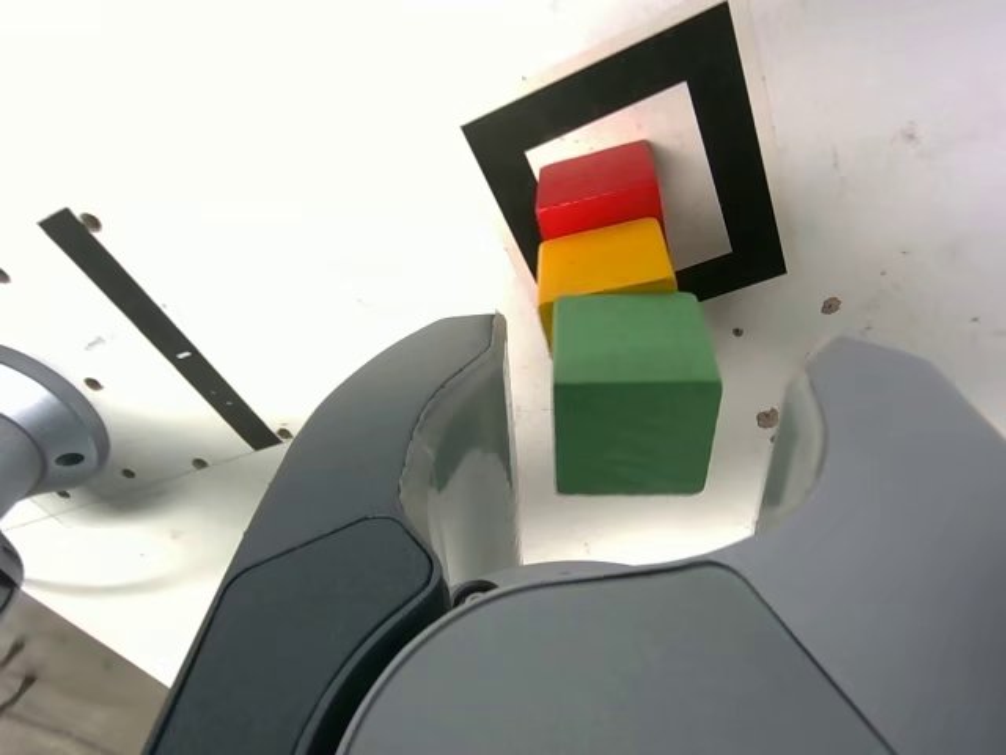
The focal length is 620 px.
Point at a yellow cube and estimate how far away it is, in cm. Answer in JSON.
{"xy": [623, 258], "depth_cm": 17.6}
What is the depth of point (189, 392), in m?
0.32
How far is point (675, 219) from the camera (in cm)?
24.2
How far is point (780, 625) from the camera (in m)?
0.06
